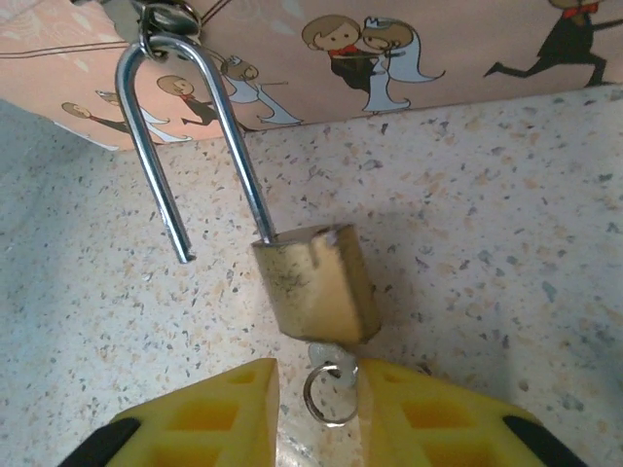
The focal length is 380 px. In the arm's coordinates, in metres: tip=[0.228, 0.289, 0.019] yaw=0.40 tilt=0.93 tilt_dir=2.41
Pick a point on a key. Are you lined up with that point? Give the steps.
Key: at (329, 355)
Where the gripper would land if lowered straight down: (331, 378)
Offset right in the picture ≈ 0.001 m
Offset up in the picture ≈ 0.005 m
Picture right, in the arm's axes = (cos(yaw), sin(yaw)) = (cos(0.40), sin(0.40)) = (0.921, 0.389)
Picture up, in the arm's axes = (-sin(yaw), cos(yaw)) = (-0.389, 0.921)
Move = offset right × picture right + offset up × picture up = 0.001 × (0.921, 0.389) + 0.005 × (-0.389, 0.921) = (-0.001, 0.005) m
Goal = tip + move = (0.228, 0.289) + (-0.001, 0.005) = (0.227, 0.294) m
Distance to move = √((-0.001)² + 0.005²) = 0.005 m
Lined up (within 0.02 m)? 0.005 < 0.02, so yes
